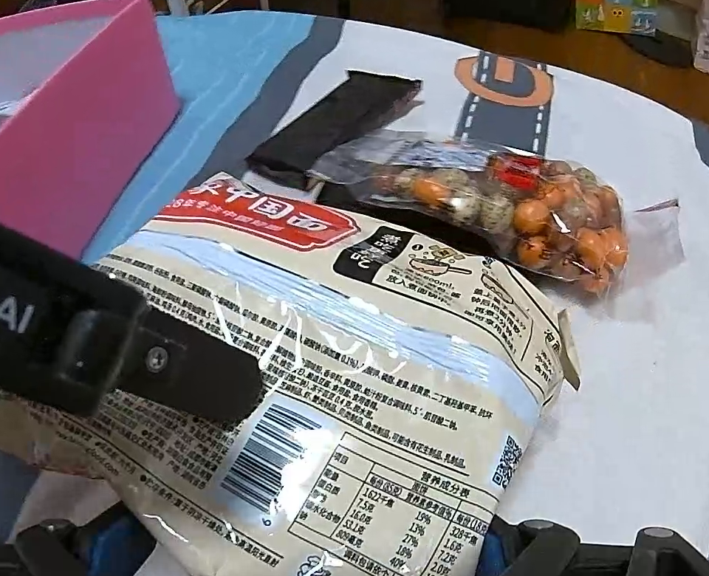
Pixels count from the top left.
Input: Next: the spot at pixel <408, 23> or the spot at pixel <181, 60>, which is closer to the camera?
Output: It's the spot at pixel <181, 60>.
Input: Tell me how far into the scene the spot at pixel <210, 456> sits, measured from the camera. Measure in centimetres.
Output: Roughly 11.0 cm from the viewpoint.
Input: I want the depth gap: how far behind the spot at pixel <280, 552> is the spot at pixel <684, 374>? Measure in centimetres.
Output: 12.9 cm, approximately.
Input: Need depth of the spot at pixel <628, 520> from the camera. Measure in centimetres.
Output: Close to 18.8 cm.
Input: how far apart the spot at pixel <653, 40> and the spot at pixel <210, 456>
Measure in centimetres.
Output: Best guess: 170.8 cm.
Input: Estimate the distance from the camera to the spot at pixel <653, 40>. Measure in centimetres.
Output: Estimated at 132.4 cm.
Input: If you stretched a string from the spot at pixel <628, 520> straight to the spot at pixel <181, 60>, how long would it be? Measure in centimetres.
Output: Roughly 47.9 cm.
